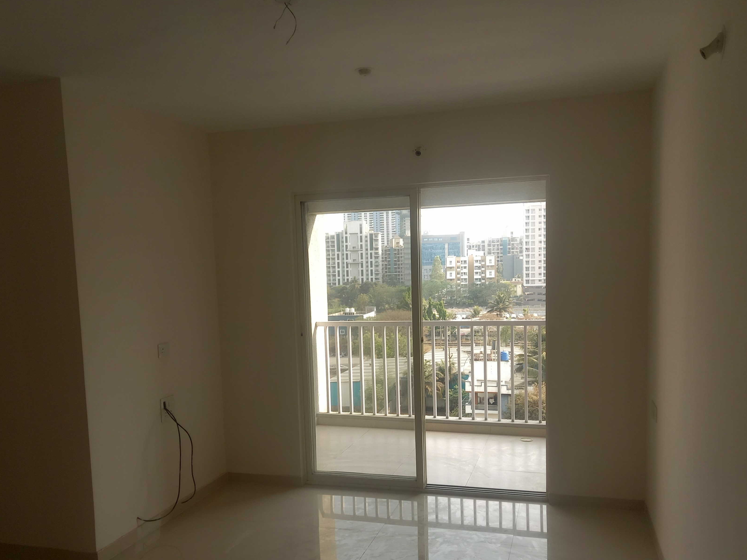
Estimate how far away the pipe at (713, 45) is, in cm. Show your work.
Edges: (701, 56), (725, 34)
Physical size ≈ 10.9 cm
Size in pixels = √((725 - 701)² + (56 - 34)²) = 33 px
Focal length ≈ 670 px
Distance from the camera = focal length × physical size / size in pixels = 670 × 10.9 / 33 = 221.3 cm
